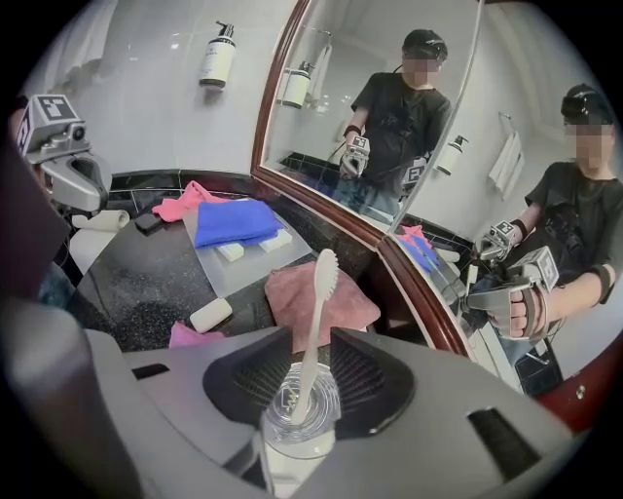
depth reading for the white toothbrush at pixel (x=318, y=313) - 111 mm
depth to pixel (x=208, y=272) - 188 mm
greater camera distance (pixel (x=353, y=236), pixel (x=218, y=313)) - Pixel (x=353, y=236)
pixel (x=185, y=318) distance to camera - 164 mm
